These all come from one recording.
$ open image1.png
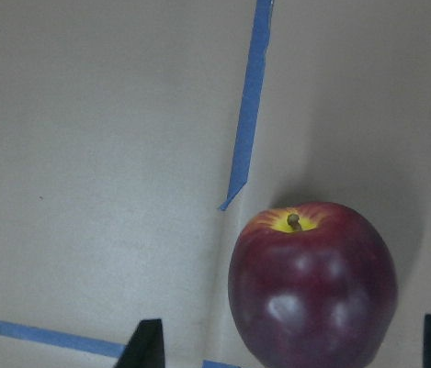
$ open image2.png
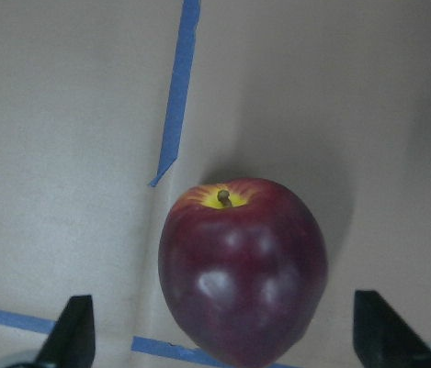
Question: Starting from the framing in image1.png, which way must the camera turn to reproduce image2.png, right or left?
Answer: right

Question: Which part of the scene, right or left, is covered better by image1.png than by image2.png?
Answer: left

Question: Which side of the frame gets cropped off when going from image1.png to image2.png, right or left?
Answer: left

